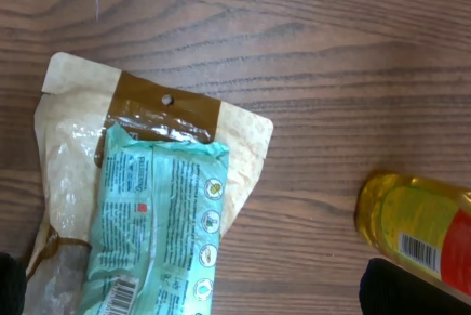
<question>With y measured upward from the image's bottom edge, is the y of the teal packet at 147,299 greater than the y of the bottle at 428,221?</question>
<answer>no</answer>
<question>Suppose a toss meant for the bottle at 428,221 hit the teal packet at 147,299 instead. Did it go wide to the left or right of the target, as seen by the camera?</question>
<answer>left</answer>
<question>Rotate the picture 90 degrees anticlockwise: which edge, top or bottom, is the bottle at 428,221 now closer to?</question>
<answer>top</answer>
